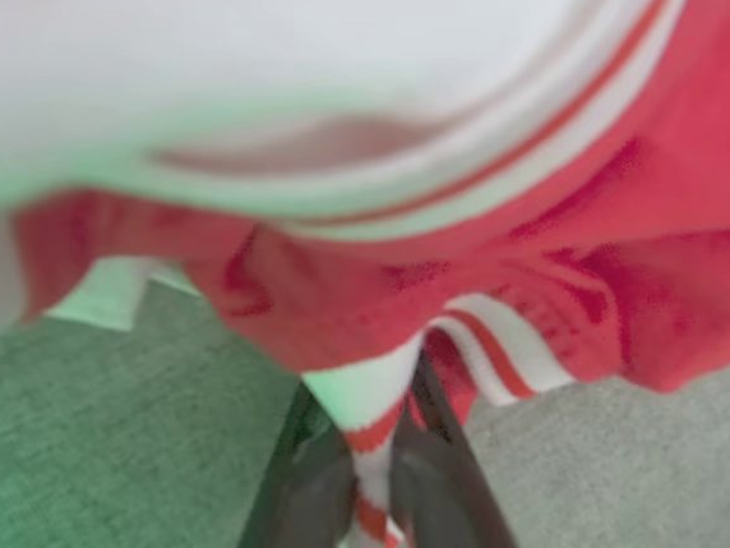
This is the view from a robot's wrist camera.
Work out how far the spot at x=721, y=455 is from the camera's viewpoint. Measure in m.

Approx. 0.171 m

Work out how far the spot at x=13, y=519 is from the spot at x=693, y=521. Measure in m.

Approx. 0.161 m

For this photo, is the spot at x=160, y=418 or the spot at x=550, y=514 closer to the camera?

The spot at x=160, y=418

i need the depth for the spot at x=13, y=519
Measure in m.

Approx. 0.093 m

I want to know how far the spot at x=148, y=520 is from the camera. Measure in m.

Approx. 0.101 m

Am I right that the spot at x=220, y=420 is closer to the camera than the spot at x=693, y=521, or not? True or false?

True

